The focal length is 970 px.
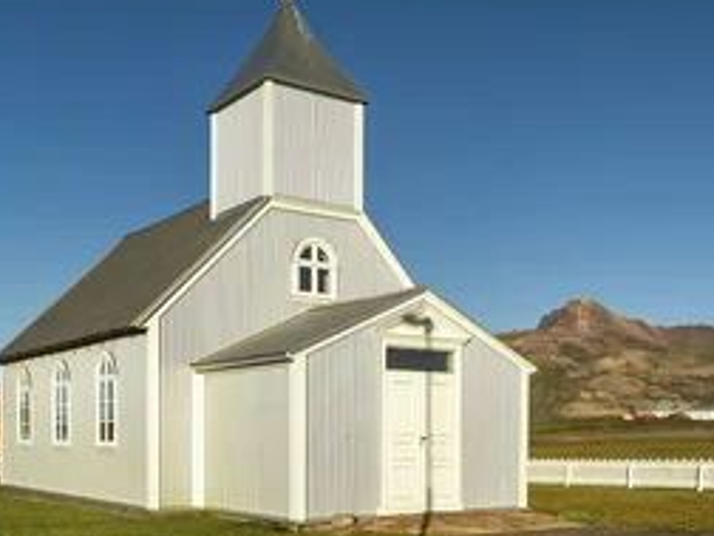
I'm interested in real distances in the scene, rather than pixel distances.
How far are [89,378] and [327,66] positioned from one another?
851cm

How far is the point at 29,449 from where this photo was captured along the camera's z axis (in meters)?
24.2

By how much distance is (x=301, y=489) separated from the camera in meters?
15.6

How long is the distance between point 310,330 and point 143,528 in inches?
177

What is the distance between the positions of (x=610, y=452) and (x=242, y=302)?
31.5 metres

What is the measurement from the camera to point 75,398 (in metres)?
21.6

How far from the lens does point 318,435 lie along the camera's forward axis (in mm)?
15946

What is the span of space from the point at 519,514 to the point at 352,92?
32.3 ft

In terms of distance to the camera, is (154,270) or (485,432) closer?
(485,432)

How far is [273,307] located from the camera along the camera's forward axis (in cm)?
2018

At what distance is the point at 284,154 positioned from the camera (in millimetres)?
20539

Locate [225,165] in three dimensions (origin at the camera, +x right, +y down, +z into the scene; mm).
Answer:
(-2921, -2252, 21754)

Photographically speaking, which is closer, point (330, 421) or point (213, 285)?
point (330, 421)

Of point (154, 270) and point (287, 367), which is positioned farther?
point (154, 270)

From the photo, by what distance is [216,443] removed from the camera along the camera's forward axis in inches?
722

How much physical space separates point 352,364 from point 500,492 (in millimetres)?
4091

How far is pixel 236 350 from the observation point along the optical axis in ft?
60.0

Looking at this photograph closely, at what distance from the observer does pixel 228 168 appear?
21.7 metres

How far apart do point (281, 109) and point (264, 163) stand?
1188mm

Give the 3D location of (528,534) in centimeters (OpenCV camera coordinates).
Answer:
(270, 420, 1496)

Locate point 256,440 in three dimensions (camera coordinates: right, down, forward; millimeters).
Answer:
(-1759, 3040, 16894)
